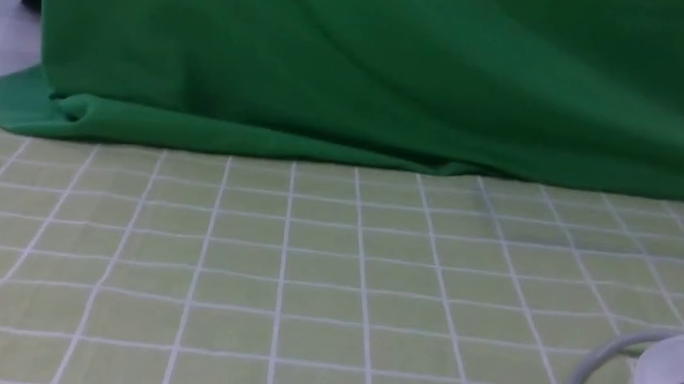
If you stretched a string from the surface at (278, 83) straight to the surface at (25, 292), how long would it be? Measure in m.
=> 0.294 m
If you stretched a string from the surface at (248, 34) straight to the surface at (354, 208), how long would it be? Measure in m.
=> 0.169 m
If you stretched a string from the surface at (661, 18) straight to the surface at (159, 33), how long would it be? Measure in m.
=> 0.378 m
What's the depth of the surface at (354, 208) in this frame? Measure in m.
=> 0.598 m
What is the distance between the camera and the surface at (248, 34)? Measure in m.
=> 0.664 m
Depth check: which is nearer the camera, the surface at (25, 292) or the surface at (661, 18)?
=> the surface at (25, 292)
